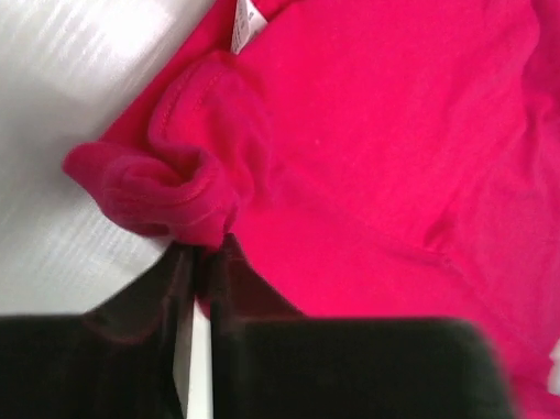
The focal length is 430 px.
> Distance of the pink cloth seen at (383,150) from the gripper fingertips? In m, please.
0.123 m
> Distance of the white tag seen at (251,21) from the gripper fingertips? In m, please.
0.081 m
